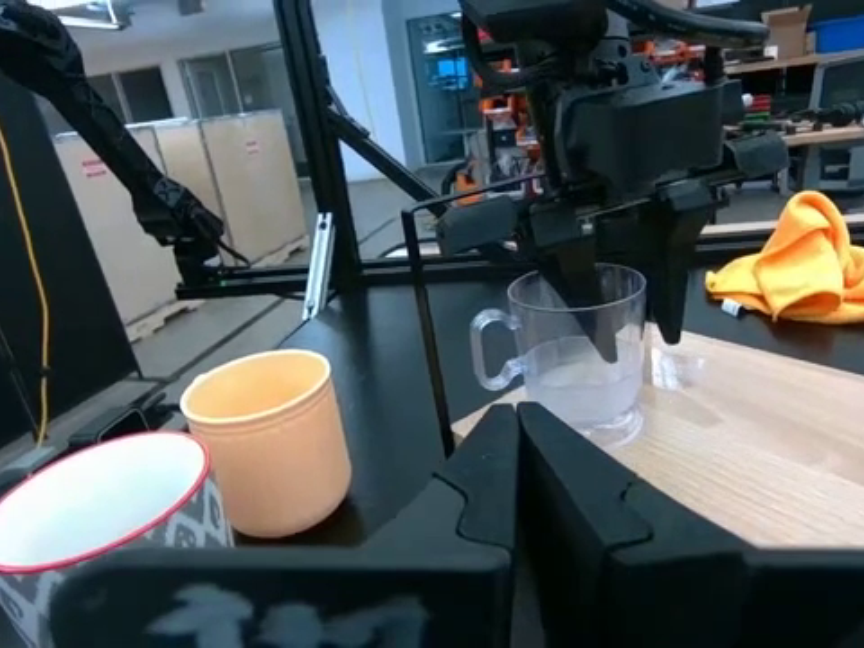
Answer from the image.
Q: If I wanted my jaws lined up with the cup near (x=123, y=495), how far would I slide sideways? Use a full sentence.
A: The lateral move that lines the hand up with the cup near (x=123, y=495) is 6.0 inches left.
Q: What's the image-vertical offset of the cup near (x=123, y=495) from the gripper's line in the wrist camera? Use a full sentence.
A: To line the gripper up with the cup near (x=123, y=495) in its own frame, it must move 3.9 inches down.
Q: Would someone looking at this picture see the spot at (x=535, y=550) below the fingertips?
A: Yes.
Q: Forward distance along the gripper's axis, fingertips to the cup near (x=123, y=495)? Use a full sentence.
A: Measured along the approach axis, the fingertips are short of the cup near (x=123, y=495) by 4.3 inches.
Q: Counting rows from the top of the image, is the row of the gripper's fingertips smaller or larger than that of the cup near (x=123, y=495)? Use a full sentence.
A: The row number is smaller for the gripper's fingertips.
